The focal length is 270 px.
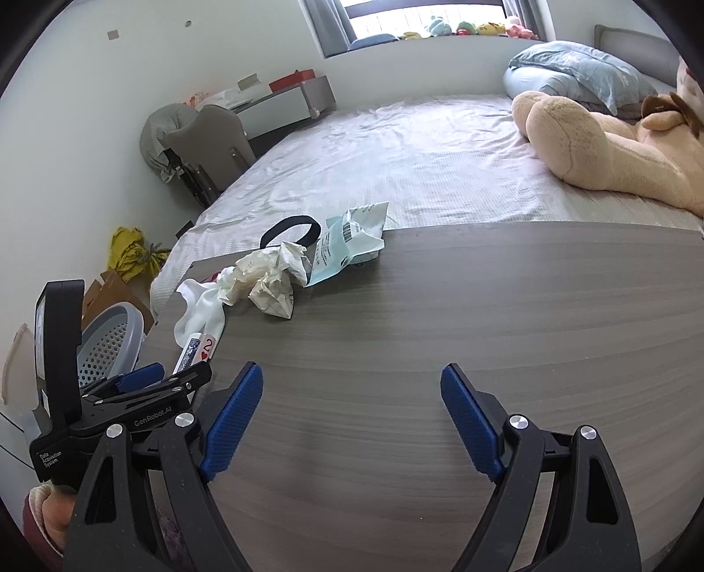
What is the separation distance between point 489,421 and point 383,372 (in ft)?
0.331

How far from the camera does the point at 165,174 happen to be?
1204 millimetres

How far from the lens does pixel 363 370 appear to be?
176 mm

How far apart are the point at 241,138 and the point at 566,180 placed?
126.5 centimetres

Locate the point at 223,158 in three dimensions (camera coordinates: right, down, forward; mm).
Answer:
(-648, -687, 1125)

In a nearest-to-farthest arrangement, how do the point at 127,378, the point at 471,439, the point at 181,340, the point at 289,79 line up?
the point at 471,439, the point at 127,378, the point at 181,340, the point at 289,79

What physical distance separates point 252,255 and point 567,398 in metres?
0.278

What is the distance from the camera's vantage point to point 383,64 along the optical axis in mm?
1158

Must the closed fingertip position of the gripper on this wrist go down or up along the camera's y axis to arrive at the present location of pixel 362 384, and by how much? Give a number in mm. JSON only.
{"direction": "down", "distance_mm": 22}

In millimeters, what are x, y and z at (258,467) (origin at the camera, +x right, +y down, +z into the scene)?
(-62, 114, 145)

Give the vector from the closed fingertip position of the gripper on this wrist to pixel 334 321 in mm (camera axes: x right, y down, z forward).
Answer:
(-15, -15, 82)

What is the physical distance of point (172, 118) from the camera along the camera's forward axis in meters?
1.039

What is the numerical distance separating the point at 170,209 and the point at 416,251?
5.790 ft

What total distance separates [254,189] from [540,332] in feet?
2.762

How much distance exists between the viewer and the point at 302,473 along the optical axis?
13.7 centimetres

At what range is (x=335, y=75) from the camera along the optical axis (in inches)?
49.36

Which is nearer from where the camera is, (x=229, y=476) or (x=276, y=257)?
(x=229, y=476)

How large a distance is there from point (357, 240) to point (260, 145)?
146.6 centimetres

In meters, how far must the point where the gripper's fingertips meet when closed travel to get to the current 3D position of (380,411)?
0.045

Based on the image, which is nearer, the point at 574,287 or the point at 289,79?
the point at 574,287

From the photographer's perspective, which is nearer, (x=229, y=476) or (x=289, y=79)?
(x=229, y=476)

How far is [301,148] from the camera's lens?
951mm

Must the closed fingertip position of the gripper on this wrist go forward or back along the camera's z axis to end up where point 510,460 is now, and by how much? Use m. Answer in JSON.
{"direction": "back", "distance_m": 0.071}

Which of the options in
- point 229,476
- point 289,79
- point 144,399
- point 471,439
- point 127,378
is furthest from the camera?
point 289,79

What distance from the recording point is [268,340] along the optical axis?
0.218m

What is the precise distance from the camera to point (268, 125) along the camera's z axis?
3.896 ft

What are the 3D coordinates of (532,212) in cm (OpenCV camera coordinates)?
(29.6, -13.5, 35.8)
